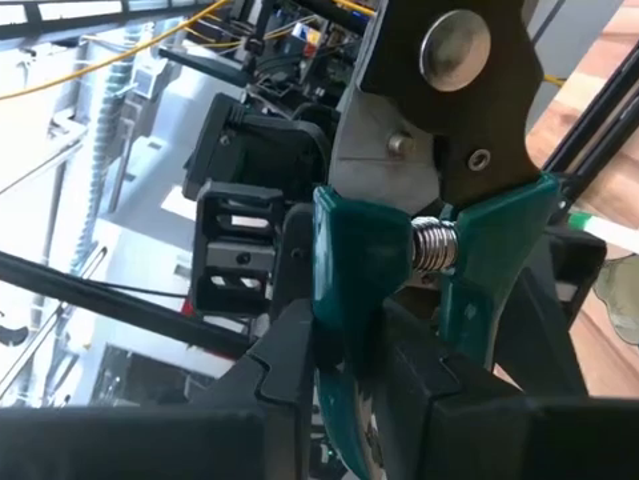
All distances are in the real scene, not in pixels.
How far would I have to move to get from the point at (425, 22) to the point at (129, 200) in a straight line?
5598 mm

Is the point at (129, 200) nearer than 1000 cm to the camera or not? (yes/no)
yes

